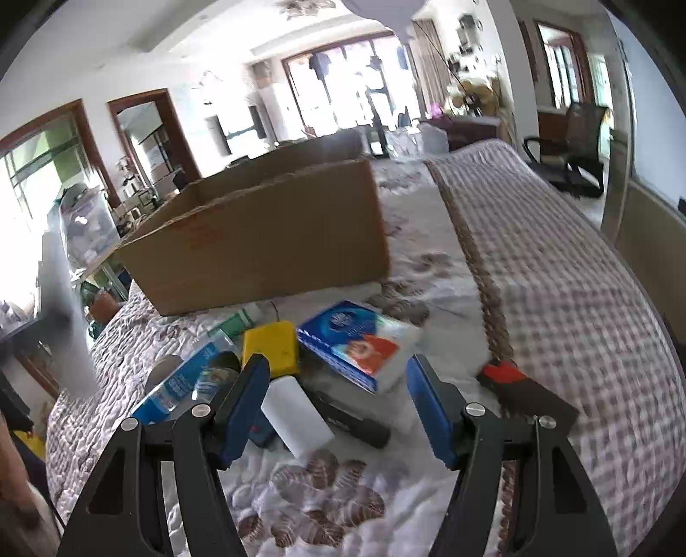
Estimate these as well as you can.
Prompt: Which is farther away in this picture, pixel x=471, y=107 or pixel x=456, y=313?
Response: Pixel x=471, y=107.

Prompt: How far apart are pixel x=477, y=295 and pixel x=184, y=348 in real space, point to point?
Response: 30.2 cm.

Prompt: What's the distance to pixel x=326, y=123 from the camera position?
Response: 402.8 cm.

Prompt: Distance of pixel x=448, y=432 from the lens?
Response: 6.5 cm.

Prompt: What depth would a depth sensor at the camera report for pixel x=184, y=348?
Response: 25.9 cm.

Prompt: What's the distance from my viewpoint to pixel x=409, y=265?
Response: 26.2 cm.

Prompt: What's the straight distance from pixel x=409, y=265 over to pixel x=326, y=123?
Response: 478.9 cm.

